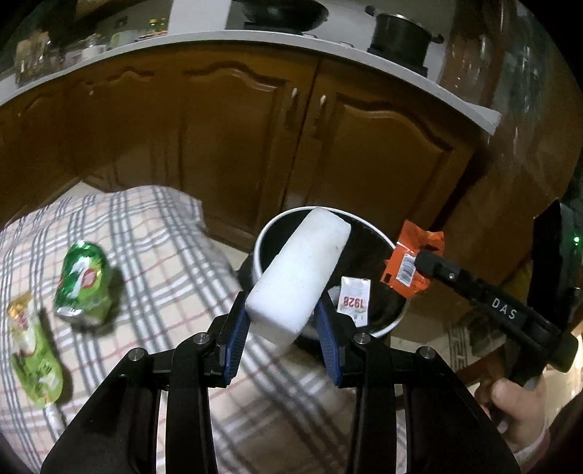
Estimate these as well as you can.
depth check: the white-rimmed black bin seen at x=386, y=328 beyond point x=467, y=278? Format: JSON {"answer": true}
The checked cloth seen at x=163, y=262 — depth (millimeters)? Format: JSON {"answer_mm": 229}
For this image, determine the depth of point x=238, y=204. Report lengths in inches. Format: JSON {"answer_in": 29.7}
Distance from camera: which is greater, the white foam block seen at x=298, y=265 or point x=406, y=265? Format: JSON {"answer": "point x=406, y=265"}
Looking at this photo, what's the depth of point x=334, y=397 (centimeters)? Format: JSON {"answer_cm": 16.2}
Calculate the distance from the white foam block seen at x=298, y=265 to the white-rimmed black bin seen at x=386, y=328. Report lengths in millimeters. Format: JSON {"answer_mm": 158}
